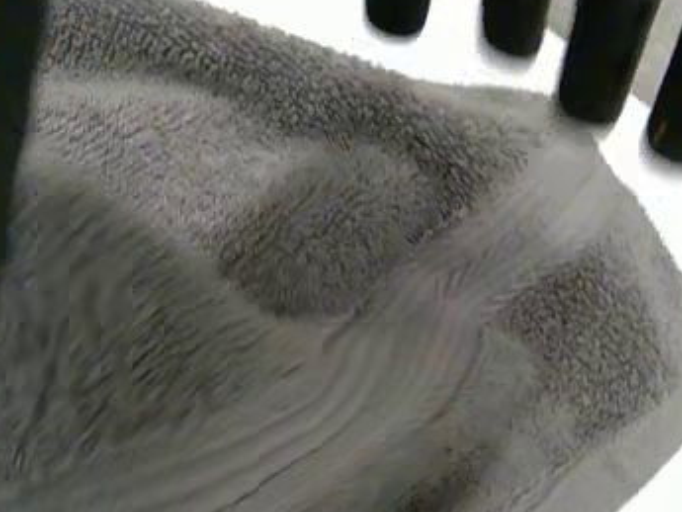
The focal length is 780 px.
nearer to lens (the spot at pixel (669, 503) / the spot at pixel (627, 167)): the spot at pixel (669, 503)
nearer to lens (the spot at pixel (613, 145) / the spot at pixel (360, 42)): the spot at pixel (360, 42)
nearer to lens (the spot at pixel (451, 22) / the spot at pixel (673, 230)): the spot at pixel (673, 230)
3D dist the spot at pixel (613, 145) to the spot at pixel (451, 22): 0.131 m
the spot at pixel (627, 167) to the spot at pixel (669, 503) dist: 0.268 m
